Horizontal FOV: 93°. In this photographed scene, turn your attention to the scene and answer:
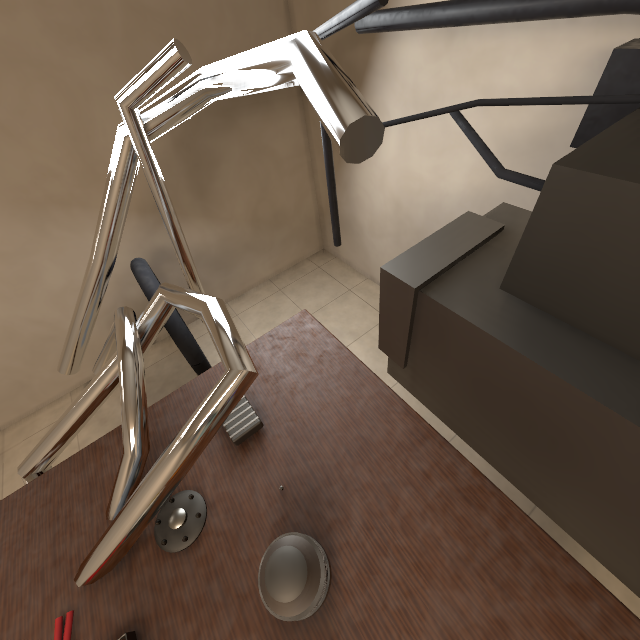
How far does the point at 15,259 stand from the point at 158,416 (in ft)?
4.734

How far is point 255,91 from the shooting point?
88.6cm

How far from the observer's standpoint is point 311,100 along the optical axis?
661mm

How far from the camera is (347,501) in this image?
1.009 metres

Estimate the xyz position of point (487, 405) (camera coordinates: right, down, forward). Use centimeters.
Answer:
(51.2, 26.1, 91.7)

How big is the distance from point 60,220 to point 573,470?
2651 mm

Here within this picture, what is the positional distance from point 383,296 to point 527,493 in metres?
0.807

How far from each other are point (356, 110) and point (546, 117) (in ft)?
3.610

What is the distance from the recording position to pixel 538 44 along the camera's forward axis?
3.560 feet

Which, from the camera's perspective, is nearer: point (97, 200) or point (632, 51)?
point (632, 51)

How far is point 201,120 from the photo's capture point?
1968mm

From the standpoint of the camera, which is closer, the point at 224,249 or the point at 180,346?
the point at 180,346

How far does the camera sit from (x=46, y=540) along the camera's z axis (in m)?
1.051

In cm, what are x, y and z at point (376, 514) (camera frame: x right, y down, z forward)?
(18.4, 63.2, 97.4)

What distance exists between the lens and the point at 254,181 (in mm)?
2408

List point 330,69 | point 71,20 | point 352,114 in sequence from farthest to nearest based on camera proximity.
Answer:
point 71,20 → point 330,69 → point 352,114

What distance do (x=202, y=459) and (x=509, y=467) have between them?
1101mm

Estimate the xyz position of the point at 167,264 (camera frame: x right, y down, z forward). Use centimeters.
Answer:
(-119.8, -43.6, 235.7)

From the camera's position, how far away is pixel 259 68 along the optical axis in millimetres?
794

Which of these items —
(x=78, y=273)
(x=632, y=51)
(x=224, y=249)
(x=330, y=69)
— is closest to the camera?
(x=330, y=69)

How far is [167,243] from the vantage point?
226.9cm

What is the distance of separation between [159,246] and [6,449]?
6.042 feet

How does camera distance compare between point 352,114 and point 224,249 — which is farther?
point 224,249
